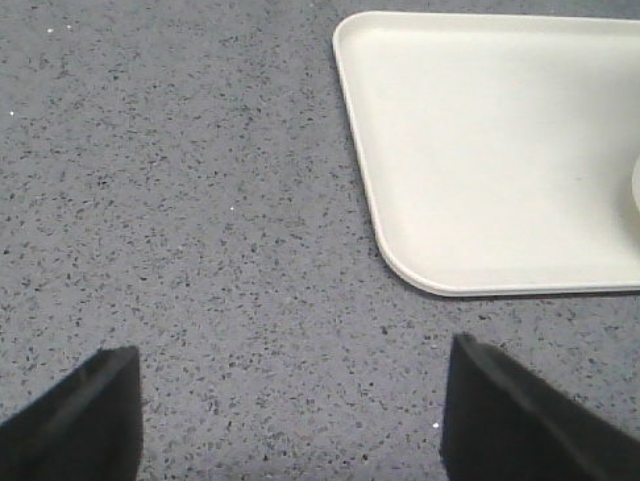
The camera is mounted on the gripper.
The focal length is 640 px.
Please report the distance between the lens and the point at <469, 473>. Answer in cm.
Approx. 10.6 cm.
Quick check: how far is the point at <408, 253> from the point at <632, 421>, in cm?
Approx. 12.4 cm.
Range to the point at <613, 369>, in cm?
Approx. 31.0 cm.
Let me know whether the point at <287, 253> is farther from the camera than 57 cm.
Nope.
